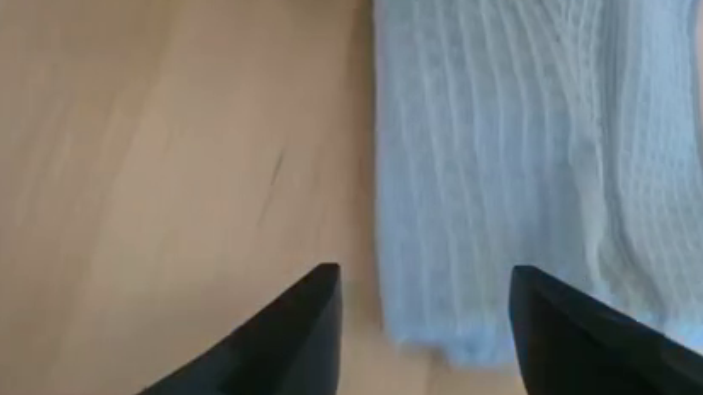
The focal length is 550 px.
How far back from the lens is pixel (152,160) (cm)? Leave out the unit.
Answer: 13.0
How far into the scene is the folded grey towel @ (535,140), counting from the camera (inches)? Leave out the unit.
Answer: 7.0
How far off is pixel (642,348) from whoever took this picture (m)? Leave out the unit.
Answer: 0.071
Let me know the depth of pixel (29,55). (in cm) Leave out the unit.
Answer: 12.0
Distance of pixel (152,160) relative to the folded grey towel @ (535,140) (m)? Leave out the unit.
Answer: 0.117
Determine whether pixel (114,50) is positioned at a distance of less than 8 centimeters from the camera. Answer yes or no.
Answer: No.
